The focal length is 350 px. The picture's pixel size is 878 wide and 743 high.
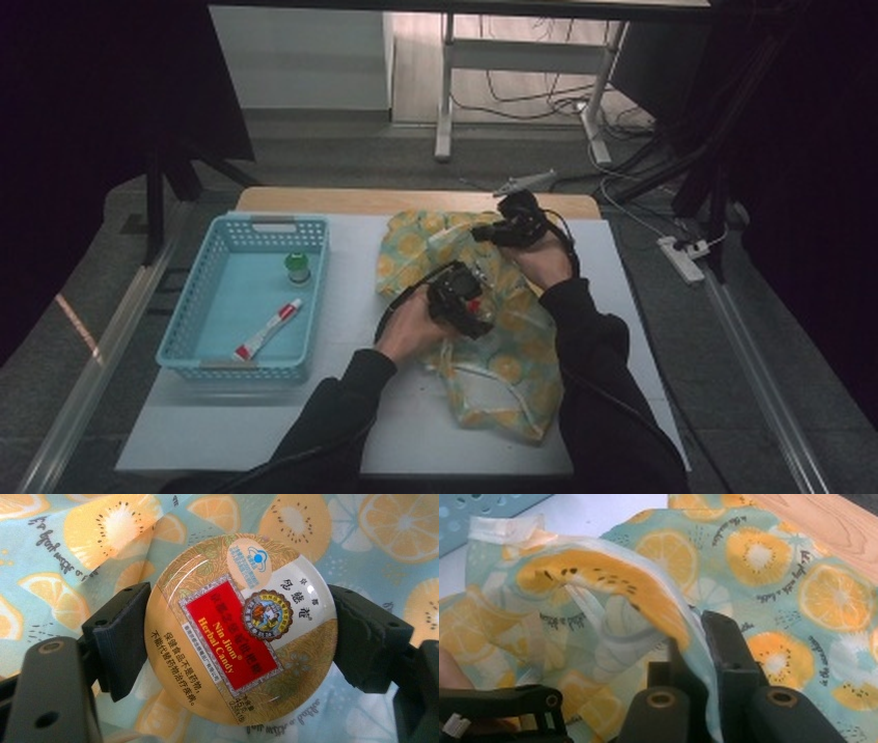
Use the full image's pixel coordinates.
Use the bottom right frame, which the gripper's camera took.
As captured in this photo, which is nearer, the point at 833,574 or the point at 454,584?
the point at 833,574

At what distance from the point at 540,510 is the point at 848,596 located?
0.897 feet

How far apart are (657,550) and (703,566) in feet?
0.118

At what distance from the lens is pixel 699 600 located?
0.835ft

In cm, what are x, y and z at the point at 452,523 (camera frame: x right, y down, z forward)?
(-17.3, -7.9, 30.1)

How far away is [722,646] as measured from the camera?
0.292ft

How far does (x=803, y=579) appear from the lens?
242 millimetres

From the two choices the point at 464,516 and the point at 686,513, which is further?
the point at 464,516

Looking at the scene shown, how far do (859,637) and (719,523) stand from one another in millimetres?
121

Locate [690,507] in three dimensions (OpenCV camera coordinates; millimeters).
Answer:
(25, -86, 274)

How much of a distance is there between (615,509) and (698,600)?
0.134 meters

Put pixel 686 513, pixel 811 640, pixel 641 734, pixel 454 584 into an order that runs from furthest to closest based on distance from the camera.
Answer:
pixel 454 584
pixel 686 513
pixel 811 640
pixel 641 734

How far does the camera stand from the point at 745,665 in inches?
3.15

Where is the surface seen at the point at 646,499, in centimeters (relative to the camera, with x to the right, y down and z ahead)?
(-1.1, -11.1, 33.2)

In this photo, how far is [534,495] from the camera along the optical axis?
331mm

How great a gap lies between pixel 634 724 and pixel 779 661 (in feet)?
0.597

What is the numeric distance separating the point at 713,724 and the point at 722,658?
1.6 cm

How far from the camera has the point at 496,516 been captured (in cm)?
32.1

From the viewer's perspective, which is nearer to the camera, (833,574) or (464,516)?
(833,574)

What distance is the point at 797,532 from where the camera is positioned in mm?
257

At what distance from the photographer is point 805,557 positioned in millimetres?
242

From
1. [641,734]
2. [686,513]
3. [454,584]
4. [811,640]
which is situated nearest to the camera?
[641,734]

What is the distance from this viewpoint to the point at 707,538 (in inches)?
9.89
